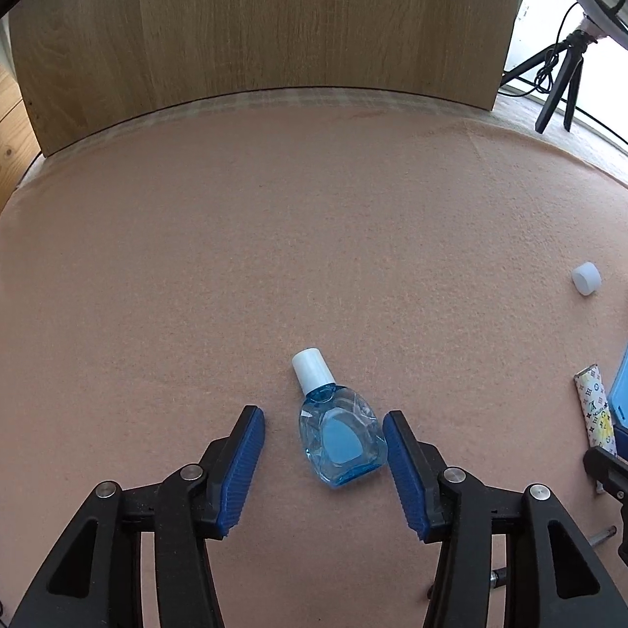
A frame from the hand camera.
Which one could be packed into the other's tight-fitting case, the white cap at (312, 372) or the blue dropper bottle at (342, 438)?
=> The white cap
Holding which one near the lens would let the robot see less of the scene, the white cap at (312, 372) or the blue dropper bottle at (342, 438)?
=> The blue dropper bottle
